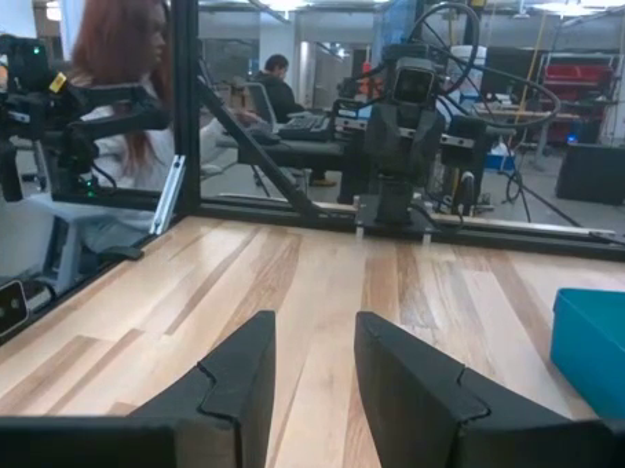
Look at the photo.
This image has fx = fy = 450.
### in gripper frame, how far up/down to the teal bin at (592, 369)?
Down 160 mm.

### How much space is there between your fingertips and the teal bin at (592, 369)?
360 mm.

